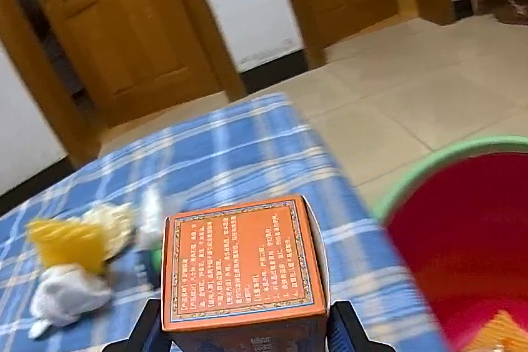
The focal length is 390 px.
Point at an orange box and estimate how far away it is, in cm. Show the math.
Location: (245, 285)
Edge pixels: (163, 295), (326, 275)
Size in pixels = √((326 − 163)² + (295 − 275)²) = 164 px
Actual size ≈ 4.8 cm
Depth = focal length × actual size ÷ size in pixels = 390 × 4.8 ÷ 164 = 11.4 cm
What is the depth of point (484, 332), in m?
0.386
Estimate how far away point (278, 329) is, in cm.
10.5
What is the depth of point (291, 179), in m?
0.319
